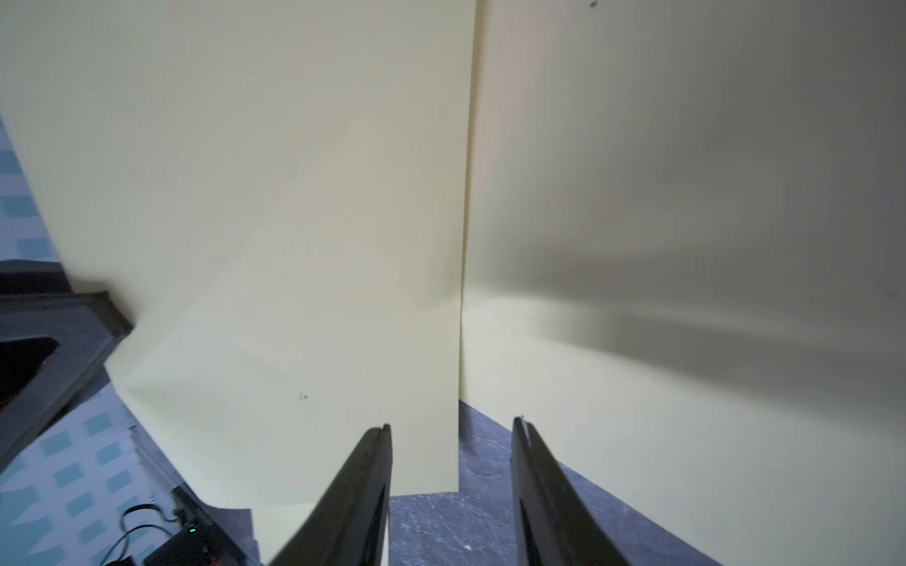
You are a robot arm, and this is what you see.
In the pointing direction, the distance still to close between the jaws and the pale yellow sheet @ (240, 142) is 5 centimetres.
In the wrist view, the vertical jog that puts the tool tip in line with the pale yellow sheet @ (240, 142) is 8 centimetres up.
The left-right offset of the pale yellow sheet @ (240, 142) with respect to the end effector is 7 centimetres left.
